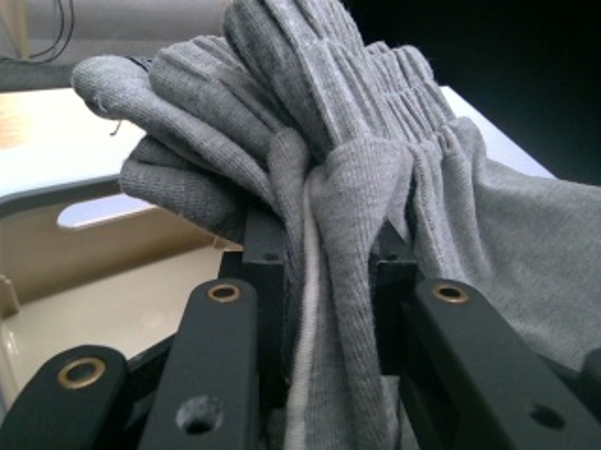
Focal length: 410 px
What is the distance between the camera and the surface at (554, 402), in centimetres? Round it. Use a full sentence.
From the lens, the surface at (554, 402) is about 5 cm away.
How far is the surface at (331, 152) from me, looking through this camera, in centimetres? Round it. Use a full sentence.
The camera sees the surface at (331, 152) at a depth of 10 cm.
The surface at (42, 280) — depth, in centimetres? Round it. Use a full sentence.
Looking through the camera, the surface at (42, 280) is about 25 cm away.
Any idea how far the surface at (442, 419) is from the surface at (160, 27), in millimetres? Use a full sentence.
Measured in 3D, the distance from the surface at (442, 419) to the surface at (160, 27) is 2079 mm.
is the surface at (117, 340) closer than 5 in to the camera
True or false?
false
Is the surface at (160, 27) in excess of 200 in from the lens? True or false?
false
